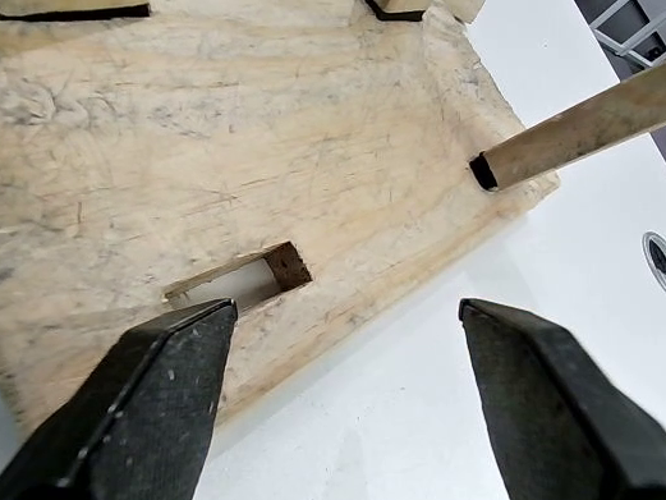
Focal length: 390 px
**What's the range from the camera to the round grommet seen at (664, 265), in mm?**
approximately 285 mm

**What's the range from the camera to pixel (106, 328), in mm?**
approximately 99 mm

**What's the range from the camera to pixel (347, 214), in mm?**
approximately 148 mm

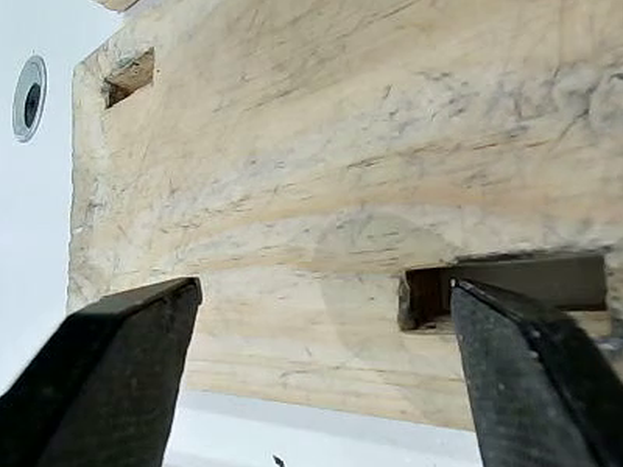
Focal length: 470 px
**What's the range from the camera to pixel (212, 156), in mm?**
approximately 157 mm

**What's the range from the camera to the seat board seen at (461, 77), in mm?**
approximately 103 mm

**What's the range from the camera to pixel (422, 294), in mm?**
approximately 107 mm

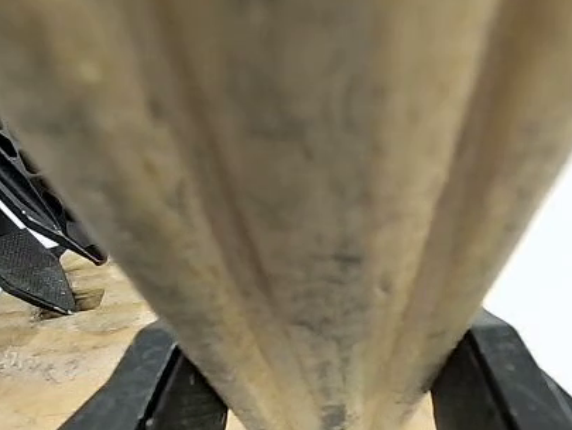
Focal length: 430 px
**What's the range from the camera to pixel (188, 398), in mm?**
approximately 65 mm

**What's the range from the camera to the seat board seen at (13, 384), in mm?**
approximately 200 mm

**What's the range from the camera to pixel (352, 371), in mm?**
approximately 61 mm

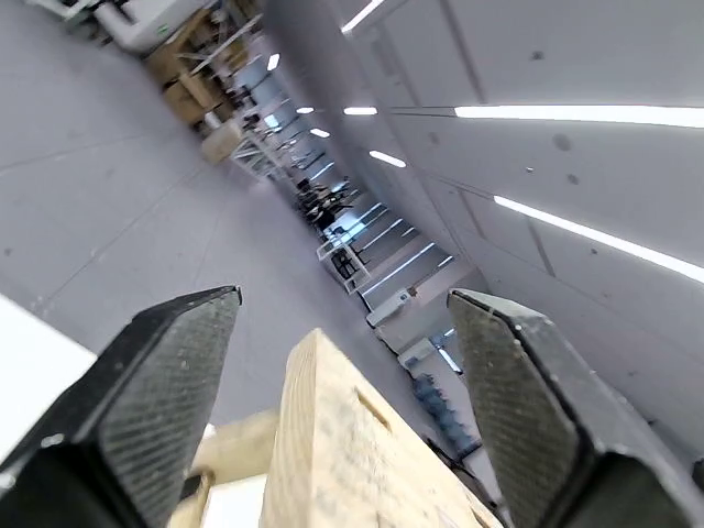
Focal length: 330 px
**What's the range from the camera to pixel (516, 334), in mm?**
approximately 66 mm

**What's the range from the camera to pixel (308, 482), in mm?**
approximately 89 mm

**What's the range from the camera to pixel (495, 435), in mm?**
approximately 73 mm

